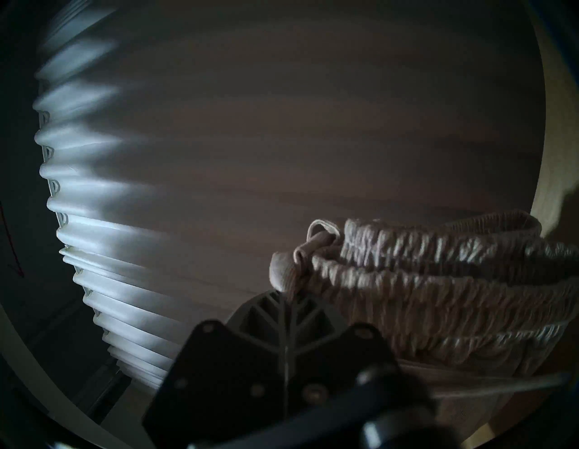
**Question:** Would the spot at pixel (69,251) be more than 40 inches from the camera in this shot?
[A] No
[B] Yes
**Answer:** B

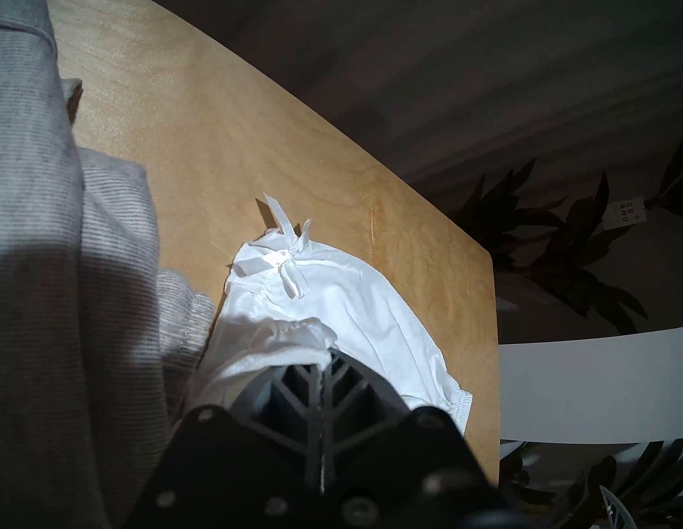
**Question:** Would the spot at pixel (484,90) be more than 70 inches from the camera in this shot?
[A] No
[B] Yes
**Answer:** A

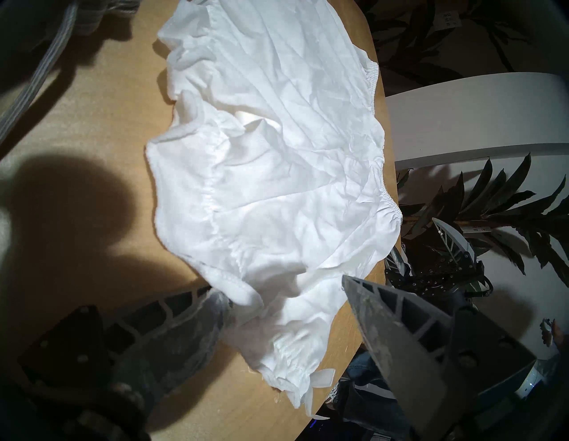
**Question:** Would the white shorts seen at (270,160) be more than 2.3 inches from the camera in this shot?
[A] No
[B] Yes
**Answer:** B

